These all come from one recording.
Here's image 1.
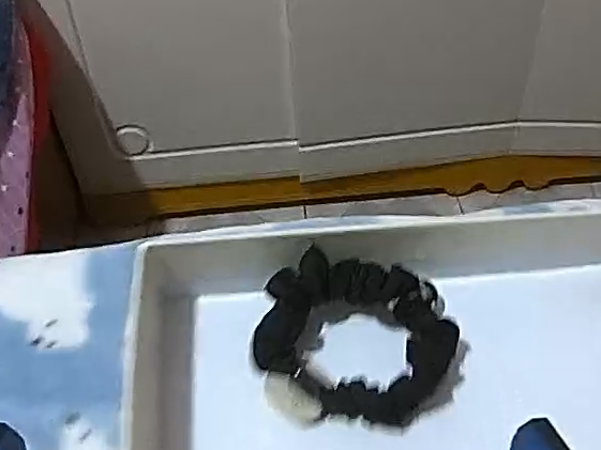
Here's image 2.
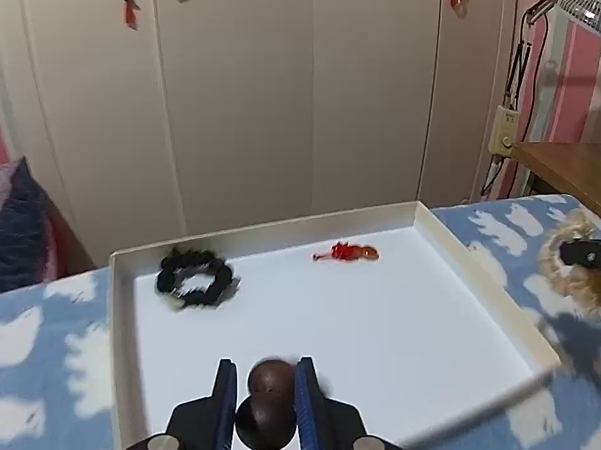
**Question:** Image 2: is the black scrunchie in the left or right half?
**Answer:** left

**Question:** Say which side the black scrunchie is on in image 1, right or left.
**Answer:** right

